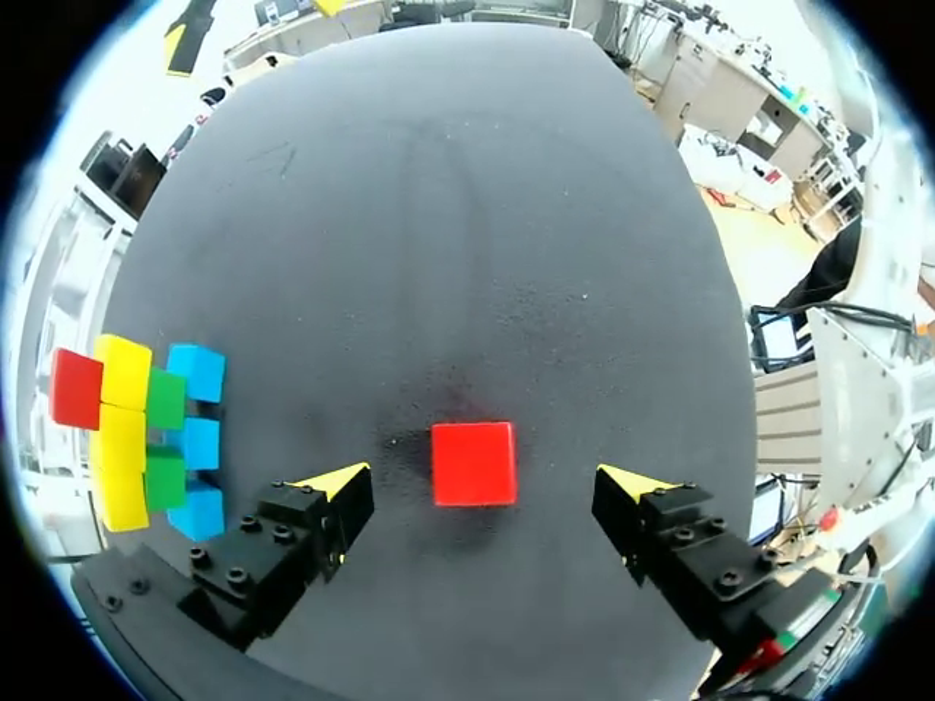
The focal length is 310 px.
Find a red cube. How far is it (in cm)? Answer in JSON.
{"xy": [472, 453], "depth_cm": 10.6}
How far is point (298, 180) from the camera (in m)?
0.178
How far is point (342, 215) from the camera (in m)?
0.167
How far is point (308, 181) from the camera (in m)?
0.177
